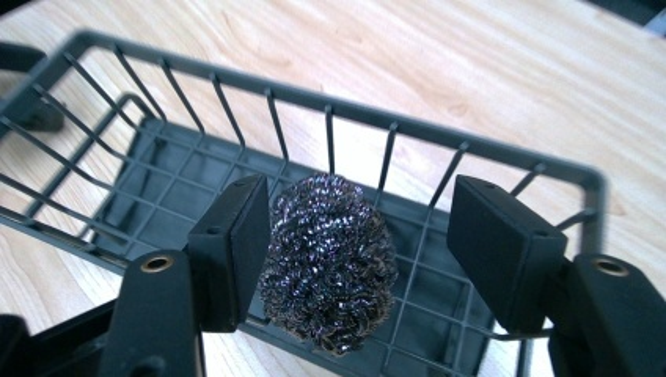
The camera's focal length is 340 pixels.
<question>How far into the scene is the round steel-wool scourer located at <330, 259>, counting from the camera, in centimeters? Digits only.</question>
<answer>11.2</answer>
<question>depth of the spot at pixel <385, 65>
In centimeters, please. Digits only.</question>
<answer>28.1</answer>
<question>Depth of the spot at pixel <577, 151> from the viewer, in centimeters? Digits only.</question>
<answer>23.6</answer>
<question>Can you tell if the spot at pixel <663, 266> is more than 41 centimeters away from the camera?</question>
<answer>no</answer>
